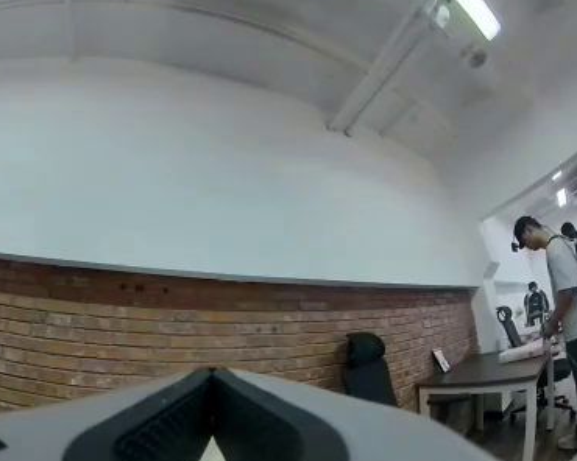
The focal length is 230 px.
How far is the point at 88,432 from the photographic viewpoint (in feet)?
0.110

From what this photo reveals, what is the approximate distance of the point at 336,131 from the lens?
209.5 centimetres

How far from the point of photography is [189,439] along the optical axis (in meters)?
0.069

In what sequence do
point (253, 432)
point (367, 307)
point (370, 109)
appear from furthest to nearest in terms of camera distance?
point (370, 109) → point (367, 307) → point (253, 432)

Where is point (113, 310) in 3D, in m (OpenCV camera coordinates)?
(-0.702, 0.330, 0.739)

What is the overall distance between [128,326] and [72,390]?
352 mm

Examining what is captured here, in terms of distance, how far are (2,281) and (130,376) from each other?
727mm

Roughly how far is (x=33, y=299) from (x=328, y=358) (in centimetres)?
145.1

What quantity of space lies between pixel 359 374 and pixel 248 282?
0.725 meters

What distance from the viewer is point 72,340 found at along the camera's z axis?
1.939ft

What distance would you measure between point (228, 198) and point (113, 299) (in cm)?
73.1

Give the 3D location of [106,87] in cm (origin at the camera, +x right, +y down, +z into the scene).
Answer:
(-109.3, -98.8, 110.8)

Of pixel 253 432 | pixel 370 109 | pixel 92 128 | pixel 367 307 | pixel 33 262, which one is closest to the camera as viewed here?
pixel 253 432

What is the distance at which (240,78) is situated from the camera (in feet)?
5.900

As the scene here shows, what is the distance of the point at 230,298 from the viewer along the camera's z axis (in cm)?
105.0

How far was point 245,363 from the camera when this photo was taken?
94.1 cm

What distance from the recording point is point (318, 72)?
192.9cm

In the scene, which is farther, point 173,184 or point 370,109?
point 370,109

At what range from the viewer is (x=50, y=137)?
2.554 ft

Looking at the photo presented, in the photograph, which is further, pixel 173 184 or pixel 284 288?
pixel 284 288

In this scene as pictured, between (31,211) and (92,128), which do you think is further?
(92,128)

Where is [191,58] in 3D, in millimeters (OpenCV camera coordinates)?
(-657, -1371, 1519)

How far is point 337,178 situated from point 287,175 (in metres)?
0.438
